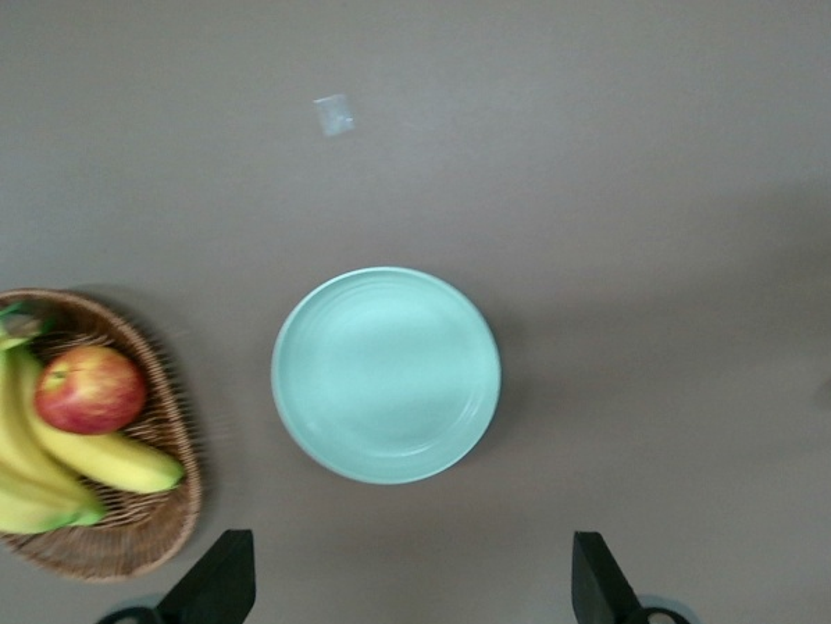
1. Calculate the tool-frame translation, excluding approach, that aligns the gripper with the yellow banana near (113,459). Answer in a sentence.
In the end effector's frame, pointing the fingers straight at the yellow banana near (113,459) calls for a shift of 280 mm left and 67 mm down.
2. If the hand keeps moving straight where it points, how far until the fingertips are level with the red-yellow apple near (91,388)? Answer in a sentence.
The remaining forward travel before the fingers are even with the red-yellow apple near (91,388) is 261 mm.
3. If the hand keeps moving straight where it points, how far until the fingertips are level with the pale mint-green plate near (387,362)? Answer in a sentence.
The remaining forward travel before the fingers are even with the pale mint-green plate near (387,362) is 330 mm.
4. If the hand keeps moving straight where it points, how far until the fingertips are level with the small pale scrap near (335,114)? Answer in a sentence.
The remaining forward travel before the fingers are even with the small pale scrap near (335,114) is 302 mm.
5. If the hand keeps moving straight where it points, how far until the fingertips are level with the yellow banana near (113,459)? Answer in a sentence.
The remaining forward travel before the fingers are even with the yellow banana near (113,459) is 291 mm.
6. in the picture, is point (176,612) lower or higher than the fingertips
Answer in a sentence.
In the picture, point (176,612) appears lower than the fingertips.
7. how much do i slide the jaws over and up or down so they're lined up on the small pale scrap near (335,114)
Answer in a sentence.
The sideways and vertical offset from the gripper's axis to the small pale scrap near (335,114) is 85 mm left and 224 mm up.
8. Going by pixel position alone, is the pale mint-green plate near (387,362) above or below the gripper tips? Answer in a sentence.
The pale mint-green plate near (387,362) appears above the gripper tips in the frame.
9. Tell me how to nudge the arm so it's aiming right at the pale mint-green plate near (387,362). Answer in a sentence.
Before approaching the pale mint-green plate near (387,362), the arm must first move 47 mm left and 13 mm up.
